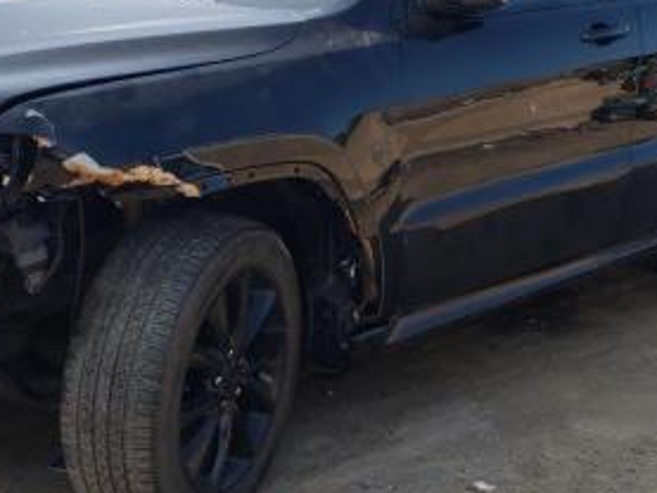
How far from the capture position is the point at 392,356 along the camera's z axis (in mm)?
4744

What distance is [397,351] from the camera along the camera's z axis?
15.7ft

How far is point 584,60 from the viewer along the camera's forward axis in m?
4.22

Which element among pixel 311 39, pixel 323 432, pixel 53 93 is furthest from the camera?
pixel 323 432

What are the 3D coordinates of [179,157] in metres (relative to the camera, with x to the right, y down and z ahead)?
(-0.36, -0.21, 2.95)

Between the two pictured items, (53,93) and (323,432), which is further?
(323,432)

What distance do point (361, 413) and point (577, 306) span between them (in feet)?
5.49

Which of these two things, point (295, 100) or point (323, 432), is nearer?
point (295, 100)

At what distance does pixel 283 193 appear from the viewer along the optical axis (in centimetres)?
342

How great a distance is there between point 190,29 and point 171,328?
32.5 inches

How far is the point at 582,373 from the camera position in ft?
15.3

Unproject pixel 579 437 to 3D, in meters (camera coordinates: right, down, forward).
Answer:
(0.81, 0.62, 4.06)

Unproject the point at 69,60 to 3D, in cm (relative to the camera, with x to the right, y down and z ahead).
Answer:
(-62, -45, 297)

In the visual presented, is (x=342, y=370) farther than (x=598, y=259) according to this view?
No

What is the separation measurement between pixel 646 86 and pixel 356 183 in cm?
158

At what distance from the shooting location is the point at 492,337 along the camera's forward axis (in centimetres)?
502

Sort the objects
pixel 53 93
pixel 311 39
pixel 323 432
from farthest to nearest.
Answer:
pixel 323 432, pixel 311 39, pixel 53 93

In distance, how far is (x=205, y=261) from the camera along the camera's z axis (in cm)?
303

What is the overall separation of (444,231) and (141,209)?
1061mm

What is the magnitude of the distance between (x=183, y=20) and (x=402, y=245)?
0.90 meters

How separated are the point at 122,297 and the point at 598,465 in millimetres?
1685

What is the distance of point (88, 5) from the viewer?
11.7 feet

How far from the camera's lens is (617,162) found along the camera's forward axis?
444 cm
